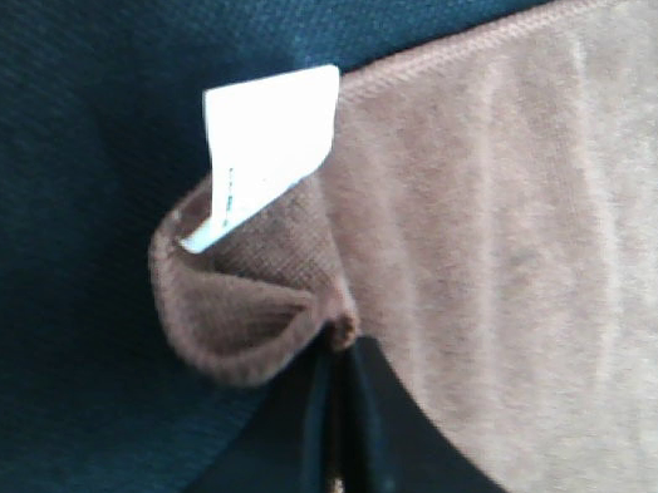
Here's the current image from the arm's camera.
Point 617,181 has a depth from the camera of 16.8 centimeters.
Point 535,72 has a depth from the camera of 15.3 centimeters.
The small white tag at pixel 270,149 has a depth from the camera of 11.4 centimeters.
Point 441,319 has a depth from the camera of 14.7 centimeters.
